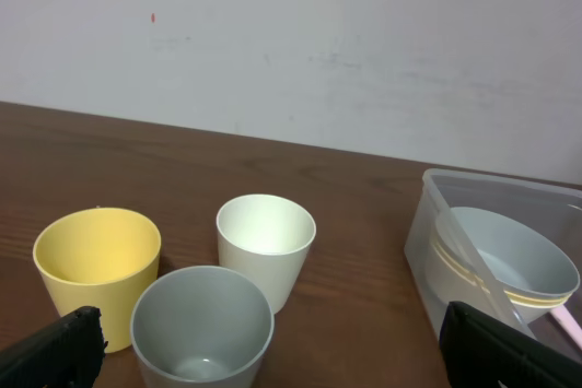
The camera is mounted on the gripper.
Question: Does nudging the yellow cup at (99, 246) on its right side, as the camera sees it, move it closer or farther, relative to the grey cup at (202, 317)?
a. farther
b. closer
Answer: a.

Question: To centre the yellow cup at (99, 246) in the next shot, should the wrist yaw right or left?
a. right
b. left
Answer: b.

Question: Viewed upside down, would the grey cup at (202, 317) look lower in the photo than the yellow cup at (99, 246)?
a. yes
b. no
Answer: b.

